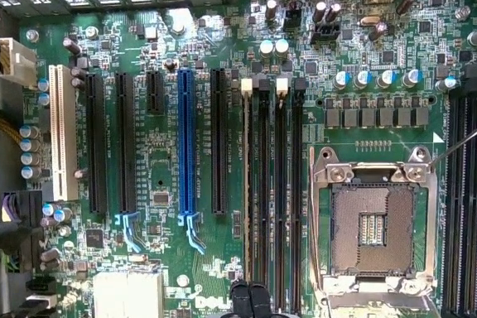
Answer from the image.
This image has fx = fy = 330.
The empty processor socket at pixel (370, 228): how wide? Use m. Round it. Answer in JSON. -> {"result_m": 0.05}
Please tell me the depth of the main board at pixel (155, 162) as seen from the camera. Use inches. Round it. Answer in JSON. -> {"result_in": 9}
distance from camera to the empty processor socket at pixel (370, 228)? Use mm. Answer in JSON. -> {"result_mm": 204}
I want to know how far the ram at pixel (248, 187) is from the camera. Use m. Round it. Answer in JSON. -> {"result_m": 0.21}
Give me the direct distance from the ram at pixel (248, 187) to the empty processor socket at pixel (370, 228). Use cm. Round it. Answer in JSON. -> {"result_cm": 8}
